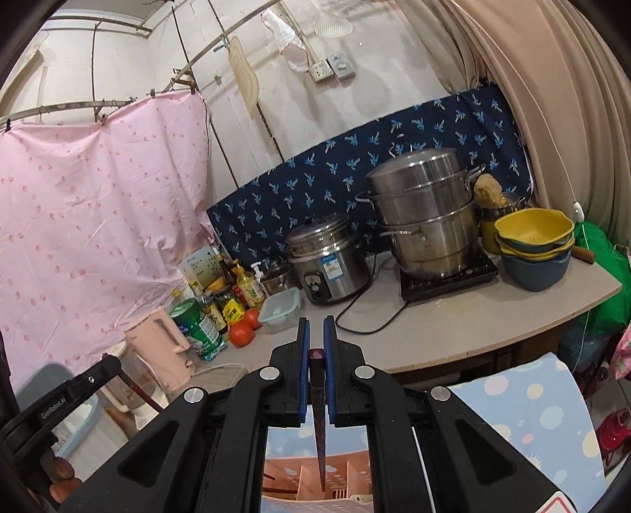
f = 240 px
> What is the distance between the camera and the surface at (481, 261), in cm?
About 57.0 centimeters
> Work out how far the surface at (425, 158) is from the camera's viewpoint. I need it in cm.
About 48.1 centimeters
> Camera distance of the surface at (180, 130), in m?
About 0.916 meters
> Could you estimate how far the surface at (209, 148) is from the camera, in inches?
About 43.3 inches
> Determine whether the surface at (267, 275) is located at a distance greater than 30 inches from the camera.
Yes
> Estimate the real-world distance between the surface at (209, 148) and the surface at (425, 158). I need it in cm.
About 109.6 centimeters
